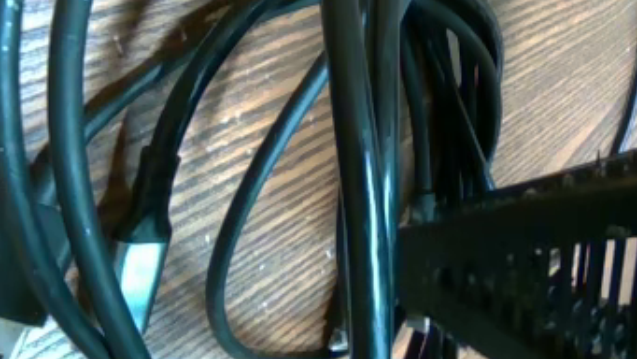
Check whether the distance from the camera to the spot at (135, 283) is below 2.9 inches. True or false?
False
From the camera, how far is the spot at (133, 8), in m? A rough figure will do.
Roughly 0.11 metres
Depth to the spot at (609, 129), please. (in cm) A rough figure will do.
Roughly 28 centimetres
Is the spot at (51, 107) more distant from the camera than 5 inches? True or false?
False
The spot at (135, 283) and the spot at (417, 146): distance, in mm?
Roughly 87 millimetres
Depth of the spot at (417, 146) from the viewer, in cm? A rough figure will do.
Roughly 17 centimetres
